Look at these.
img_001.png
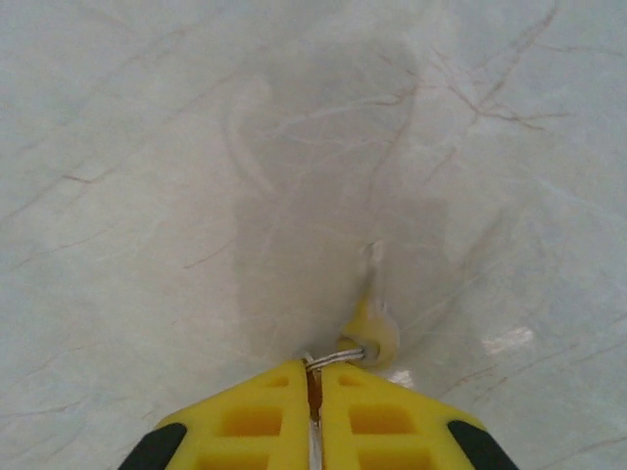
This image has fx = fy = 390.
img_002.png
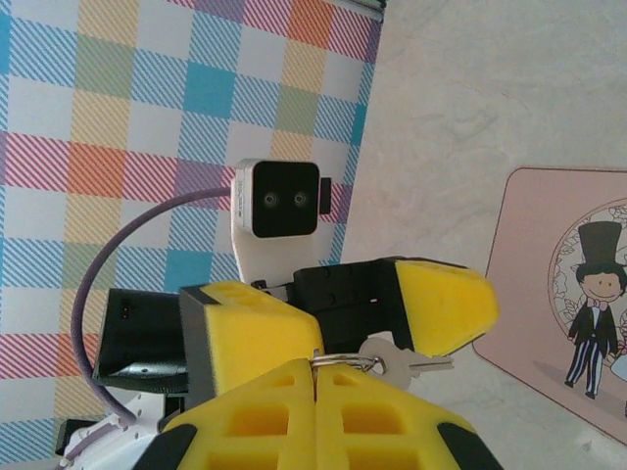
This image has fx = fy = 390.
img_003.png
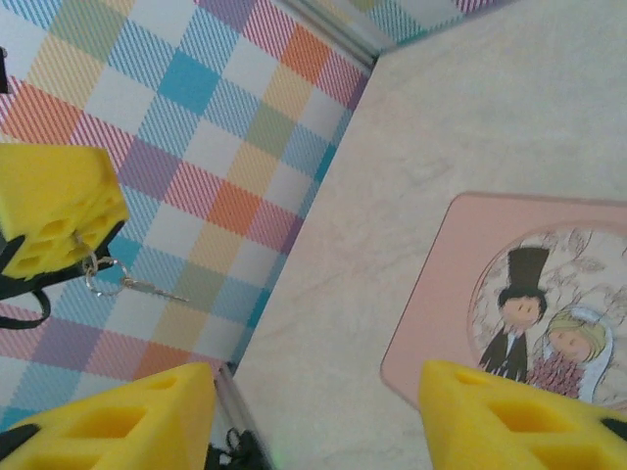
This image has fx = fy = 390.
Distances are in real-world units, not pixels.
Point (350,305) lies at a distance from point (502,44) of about 39.3 cm.
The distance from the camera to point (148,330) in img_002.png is 23.1 cm.
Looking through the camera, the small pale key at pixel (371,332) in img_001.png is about 9.2 cm away.
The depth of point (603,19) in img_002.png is 35.9 cm.
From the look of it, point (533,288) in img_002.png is 31.0 cm from the camera.
